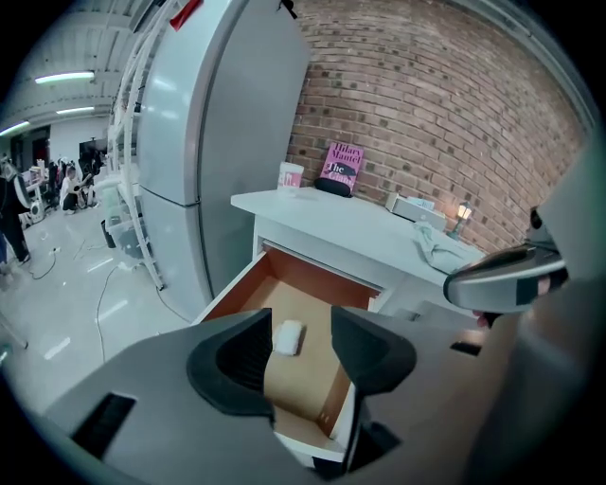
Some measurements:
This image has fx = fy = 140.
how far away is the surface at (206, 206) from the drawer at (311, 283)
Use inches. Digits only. 15
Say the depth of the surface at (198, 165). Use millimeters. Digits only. 296
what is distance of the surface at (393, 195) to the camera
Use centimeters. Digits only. 55
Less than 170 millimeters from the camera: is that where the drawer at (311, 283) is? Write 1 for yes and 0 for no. 0
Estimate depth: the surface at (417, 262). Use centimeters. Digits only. 17
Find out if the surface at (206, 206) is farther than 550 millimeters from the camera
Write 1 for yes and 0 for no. 0
